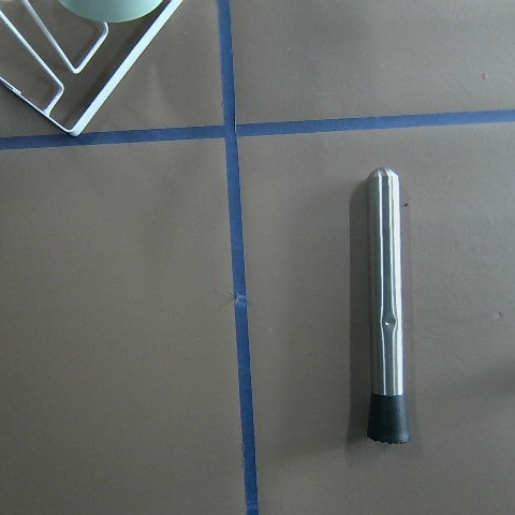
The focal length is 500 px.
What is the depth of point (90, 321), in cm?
39.5
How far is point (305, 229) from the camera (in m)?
0.40
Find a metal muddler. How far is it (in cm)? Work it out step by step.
Location: (388, 421)
Endpoints: (388, 168), (388, 442)
Size in the image = 442 - 168 = 274 px
Physical size: about 20.7 cm
Distance = focal length * physical size / size in the image = 500 * 20.7 / 274 = 37.8 cm
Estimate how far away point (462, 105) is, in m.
0.40
